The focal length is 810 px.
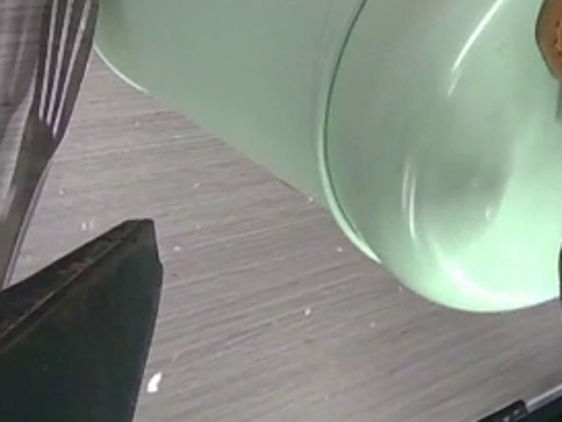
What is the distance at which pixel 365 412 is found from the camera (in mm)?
454

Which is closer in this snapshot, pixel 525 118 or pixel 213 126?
pixel 525 118

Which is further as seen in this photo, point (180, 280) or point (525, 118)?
point (180, 280)

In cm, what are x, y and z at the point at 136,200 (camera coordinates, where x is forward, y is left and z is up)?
(31.3, 5.4, 0.4)

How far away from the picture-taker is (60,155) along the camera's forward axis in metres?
0.288

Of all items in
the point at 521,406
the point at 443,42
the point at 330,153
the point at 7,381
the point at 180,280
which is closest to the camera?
the point at 7,381

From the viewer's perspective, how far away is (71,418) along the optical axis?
11.0 centimetres

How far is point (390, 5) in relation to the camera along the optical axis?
0.471 ft

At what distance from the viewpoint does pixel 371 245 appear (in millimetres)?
169

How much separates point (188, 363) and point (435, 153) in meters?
0.238

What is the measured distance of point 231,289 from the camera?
1.177ft

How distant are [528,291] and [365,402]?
28.2cm

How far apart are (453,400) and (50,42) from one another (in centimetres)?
34.6

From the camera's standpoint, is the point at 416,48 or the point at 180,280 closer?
the point at 416,48

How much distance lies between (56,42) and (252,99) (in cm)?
10.6

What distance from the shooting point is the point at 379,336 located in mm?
434

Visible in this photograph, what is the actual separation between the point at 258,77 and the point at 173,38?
4.2 centimetres

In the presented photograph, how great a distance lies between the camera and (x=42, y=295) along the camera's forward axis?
0.355 ft

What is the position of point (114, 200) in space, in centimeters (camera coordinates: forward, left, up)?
(30.7, 6.1, 0.4)

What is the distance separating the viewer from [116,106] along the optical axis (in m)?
0.291

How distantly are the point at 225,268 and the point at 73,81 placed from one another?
0.121m

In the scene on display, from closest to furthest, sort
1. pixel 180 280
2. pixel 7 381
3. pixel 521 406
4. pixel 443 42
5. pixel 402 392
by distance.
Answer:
pixel 7 381 < pixel 443 42 < pixel 180 280 < pixel 402 392 < pixel 521 406

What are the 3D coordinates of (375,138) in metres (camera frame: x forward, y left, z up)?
(0.149, -0.018, 0.013)
